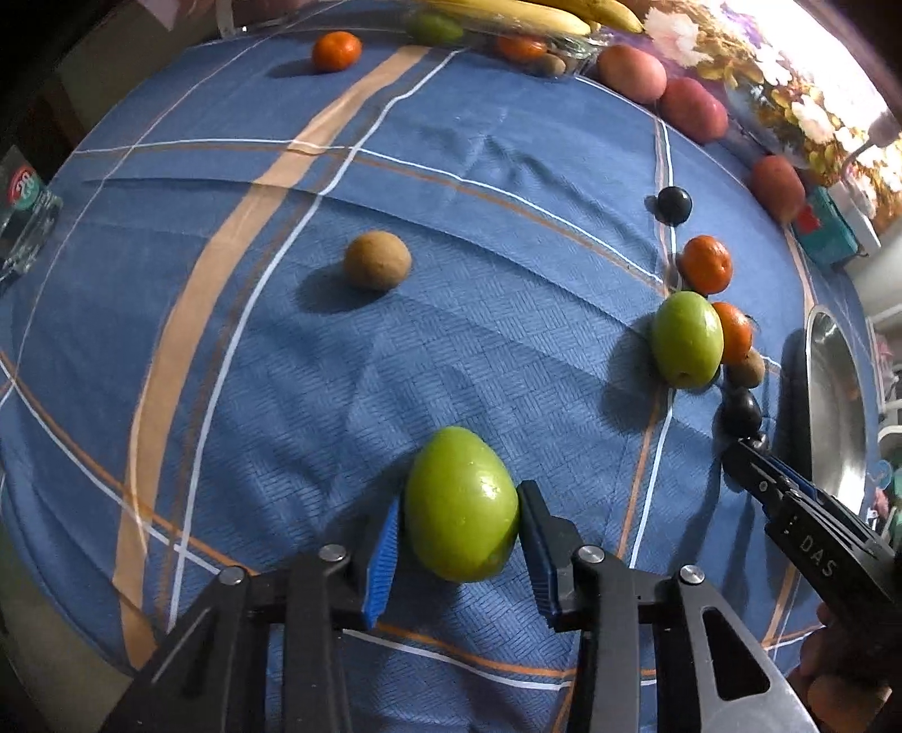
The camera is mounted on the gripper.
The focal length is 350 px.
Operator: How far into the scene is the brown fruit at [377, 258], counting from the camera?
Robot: 4.8 inches.
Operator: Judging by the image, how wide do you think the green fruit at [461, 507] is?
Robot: 1.4 inches.
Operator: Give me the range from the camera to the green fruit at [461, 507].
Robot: 3.8 inches.
